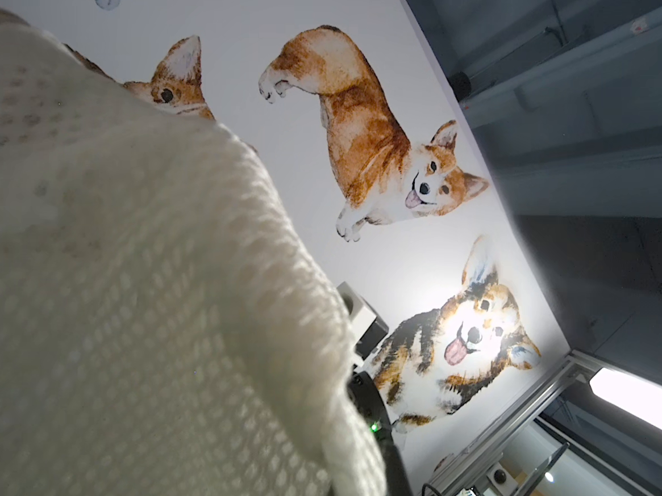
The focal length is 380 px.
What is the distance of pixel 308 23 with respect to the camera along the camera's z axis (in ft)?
2.141

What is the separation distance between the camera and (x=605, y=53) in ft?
5.178

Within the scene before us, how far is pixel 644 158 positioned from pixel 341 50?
1975mm

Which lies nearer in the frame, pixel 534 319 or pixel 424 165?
pixel 424 165

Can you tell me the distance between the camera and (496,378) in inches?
29.20

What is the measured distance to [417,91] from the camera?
2.289 feet

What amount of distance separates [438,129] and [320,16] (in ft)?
0.905

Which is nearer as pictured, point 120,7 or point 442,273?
point 120,7

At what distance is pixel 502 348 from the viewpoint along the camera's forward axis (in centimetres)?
74.4

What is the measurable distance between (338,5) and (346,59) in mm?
84

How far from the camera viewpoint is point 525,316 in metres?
0.753

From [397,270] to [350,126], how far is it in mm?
257

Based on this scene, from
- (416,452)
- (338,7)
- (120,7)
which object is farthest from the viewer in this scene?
(416,452)

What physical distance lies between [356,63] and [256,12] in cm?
17.7

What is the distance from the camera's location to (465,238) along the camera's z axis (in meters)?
0.727

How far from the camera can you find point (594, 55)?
5.387ft

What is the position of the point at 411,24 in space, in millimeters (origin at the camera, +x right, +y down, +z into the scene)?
(150, -385, 690)

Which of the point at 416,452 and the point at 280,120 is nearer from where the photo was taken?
the point at 280,120

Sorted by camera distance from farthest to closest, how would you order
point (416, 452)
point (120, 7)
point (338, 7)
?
point (416, 452) → point (338, 7) → point (120, 7)

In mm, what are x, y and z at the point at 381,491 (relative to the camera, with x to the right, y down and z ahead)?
(11, 47, 78)

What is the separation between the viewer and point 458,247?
72.4 centimetres

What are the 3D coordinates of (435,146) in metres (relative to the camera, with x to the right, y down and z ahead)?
(0.201, -0.181, 0.709)

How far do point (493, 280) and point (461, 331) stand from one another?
117mm
